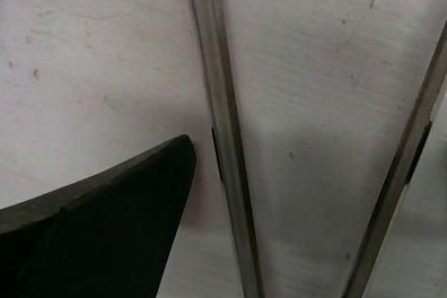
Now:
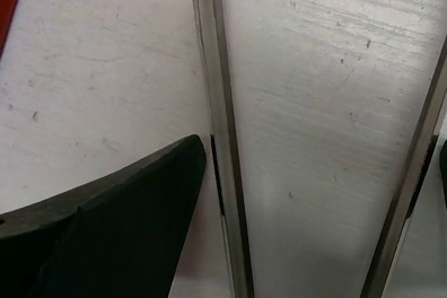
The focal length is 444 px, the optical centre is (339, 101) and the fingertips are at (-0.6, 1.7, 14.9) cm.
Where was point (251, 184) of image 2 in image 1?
[251, 143]
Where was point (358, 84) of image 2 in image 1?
[360, 46]
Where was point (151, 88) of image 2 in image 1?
[147, 47]
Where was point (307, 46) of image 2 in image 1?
[307, 6]
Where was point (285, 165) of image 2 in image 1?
[285, 126]
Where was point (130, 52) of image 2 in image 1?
[123, 9]
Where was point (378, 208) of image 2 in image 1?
[378, 170]
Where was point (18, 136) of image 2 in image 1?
[22, 92]
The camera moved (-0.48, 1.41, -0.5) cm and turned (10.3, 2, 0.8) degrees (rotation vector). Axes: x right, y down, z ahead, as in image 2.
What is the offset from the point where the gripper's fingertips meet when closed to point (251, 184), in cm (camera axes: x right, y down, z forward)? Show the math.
Match in image 1: (251, 143)
Lens distortion: small
With the camera's turn undone = (251, 143) rotated by (-10.3, -2, -0.8) degrees = (233, 228)
Parallax in y = 228 - 184 = 44 px
Pixels from centre = 228 - 101 = 127 px
Depth = (focal length * move down - pixels from centre * move ahead) / parallax = (444 * 1.41 - 127 * (-0.5)) / 44 = (626.04 - (-63.5)) / 44 = 689.54 / 44 = 15.7 cm
Right of the camera = (x - centre x) * depth / focal length = (251 - 339) * 15.7 / 444 = -3.1 cm
Down from the camera = (y - centre y) * depth / focal length = (184 - 101) * 15.7 / 444 = 2.9 cm
From the fingertips = (right, down, depth) - fingertips = (-3.1, 2.9, 15.7) - (-0.6, 1.7, 14.9) = (-2.5, 1.2, 0.8) cm
Between the fingers? maybe
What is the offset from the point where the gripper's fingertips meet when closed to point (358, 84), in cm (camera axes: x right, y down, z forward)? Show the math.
Match in image 1: (360, 46)
Lens distortion: small
With the camera's turn undone = (360, 46) rotated by (-10.3, -2, -0.8) degrees = (344, 126)
Parallax in y = 126 - 84 = 42 px
Pixels from centre = 126 - 101 = 25 px
Depth = (focal length * move down - pixels from centre * move ahead) / parallax = (444 * 1.41 - 25 * (-0.5)) / 42 = (626.04 - (-12.5)) / 42 = 638.54 / 42 = 15.2 cm
Right of the camera = (x - centre x) * depth / focal length = (358 - 339) * 15.2 / 444 = 0.7 cm
Down from the camera = (y - centre y) * depth / focal length = (84 - 101) * 15.2 / 444 = -0.6 cm
From the fingertips = (right, down, depth) - fingertips = (0.7, -0.6, 15.2) - (-0.6, 1.7, 14.9) = (1.3, -2.3, 0.3) cm
Between the fingers? no
